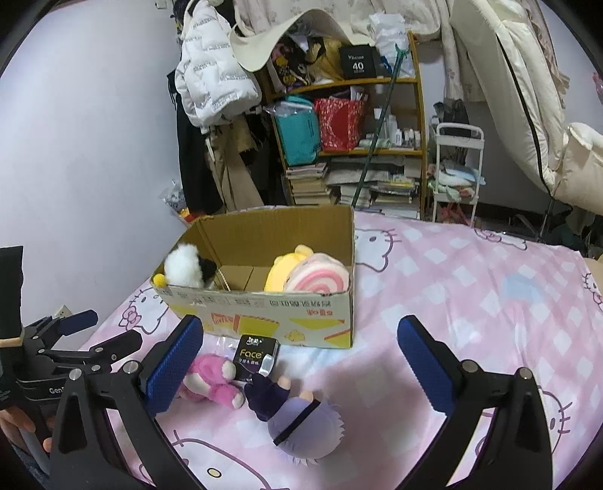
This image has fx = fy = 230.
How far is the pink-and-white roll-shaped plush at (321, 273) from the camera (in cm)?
23.8
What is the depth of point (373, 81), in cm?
72.9
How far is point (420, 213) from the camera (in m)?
1.004
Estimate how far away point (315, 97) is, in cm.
89.0
